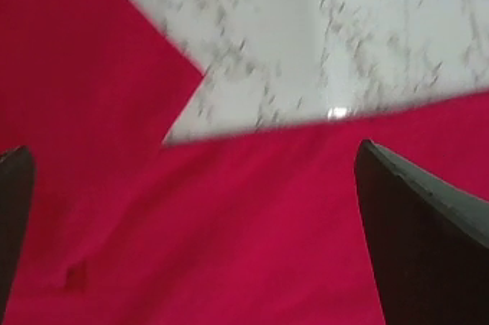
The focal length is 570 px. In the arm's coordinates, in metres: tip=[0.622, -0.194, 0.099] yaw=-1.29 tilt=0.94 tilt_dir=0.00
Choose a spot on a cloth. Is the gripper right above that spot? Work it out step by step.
Cloth: pixel (226, 311)
Spot straight below the gripper: (129, 140)
Gap right in the image ≈ 0.042 m
Gap up in the image ≈ -0.074 m
Image right, in the arm's axes = (cos(yaw), sin(yaw)) = (cos(-1.29), sin(-1.29)) = (0.277, -0.961)
Image up, in the arm's axes = (-sin(yaw), cos(yaw)) = (0.961, 0.277)
Move = gap right * image right + gap up * image up = 0.042 * (0.277, -0.961) + (-0.074) * (0.961, 0.277) = (-0.059, -0.061) m
Target = tip + move = (0.622, -0.194) + (-0.059, -0.061) = (0.563, -0.255) m
Distance to move = sqrt((-0.059)^2 + (-0.061)^2) = 0.085 m
Lined up (within 0.02 m)? 0.085 >= 0.02, so no
